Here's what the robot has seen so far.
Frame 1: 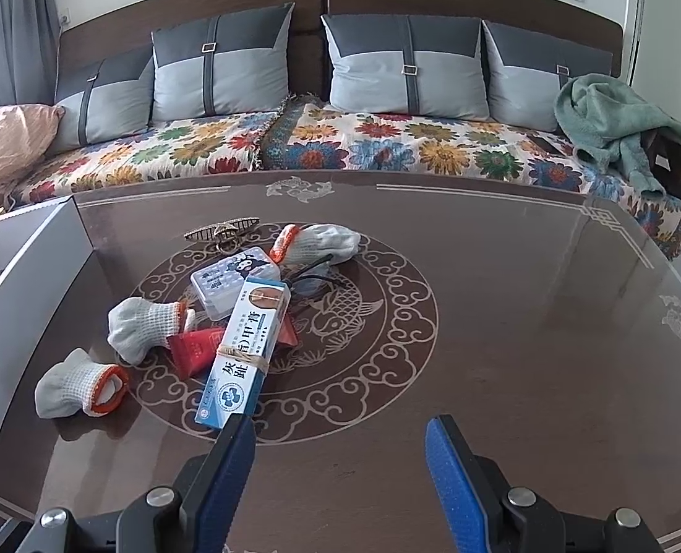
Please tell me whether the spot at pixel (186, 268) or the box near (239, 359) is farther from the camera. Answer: spot at pixel (186, 268)
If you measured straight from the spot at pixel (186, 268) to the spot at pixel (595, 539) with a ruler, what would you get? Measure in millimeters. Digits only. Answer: 497
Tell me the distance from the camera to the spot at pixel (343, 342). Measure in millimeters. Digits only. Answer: 374
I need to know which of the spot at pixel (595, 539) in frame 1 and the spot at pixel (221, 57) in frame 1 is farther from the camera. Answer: spot at pixel (221, 57) in frame 1
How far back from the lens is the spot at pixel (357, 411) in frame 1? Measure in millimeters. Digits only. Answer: 314
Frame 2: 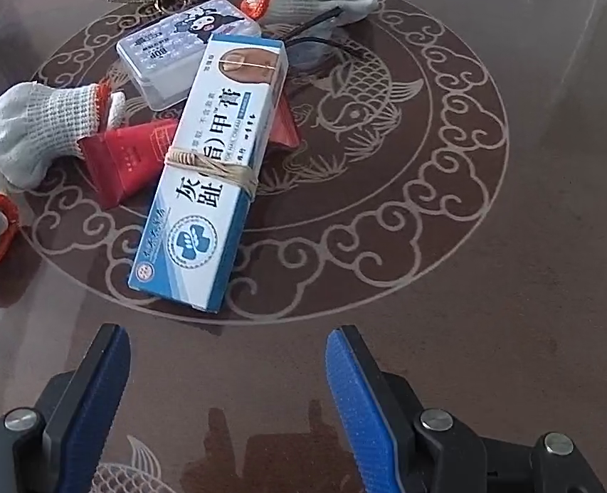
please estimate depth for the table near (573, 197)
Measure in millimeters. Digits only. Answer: 244
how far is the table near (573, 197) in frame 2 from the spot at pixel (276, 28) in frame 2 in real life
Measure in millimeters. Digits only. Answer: 231
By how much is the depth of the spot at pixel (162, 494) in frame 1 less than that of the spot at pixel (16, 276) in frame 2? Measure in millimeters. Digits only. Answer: 145
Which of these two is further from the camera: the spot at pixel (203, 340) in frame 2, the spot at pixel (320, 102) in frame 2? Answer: spot at pixel (320, 102) in frame 2
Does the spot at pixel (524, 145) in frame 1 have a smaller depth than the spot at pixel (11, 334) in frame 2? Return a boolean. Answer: False
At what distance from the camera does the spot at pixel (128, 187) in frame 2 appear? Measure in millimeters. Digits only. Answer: 232
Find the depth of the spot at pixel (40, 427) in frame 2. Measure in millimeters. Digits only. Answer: 69
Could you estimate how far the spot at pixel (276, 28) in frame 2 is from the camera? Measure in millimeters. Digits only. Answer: 279
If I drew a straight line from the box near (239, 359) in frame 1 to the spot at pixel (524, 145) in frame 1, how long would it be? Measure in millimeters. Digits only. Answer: 1128
